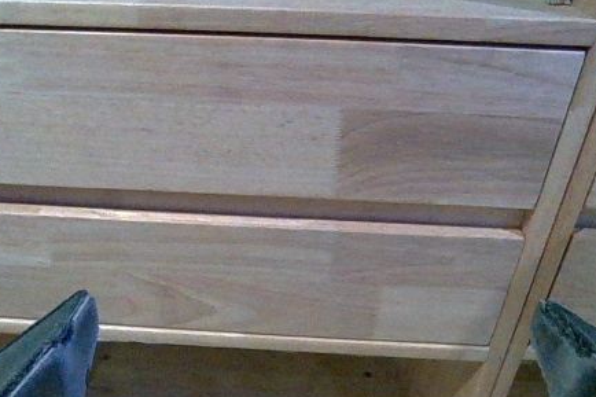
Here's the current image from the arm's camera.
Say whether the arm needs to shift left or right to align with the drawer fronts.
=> left
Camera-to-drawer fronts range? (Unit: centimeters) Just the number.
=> 41.6
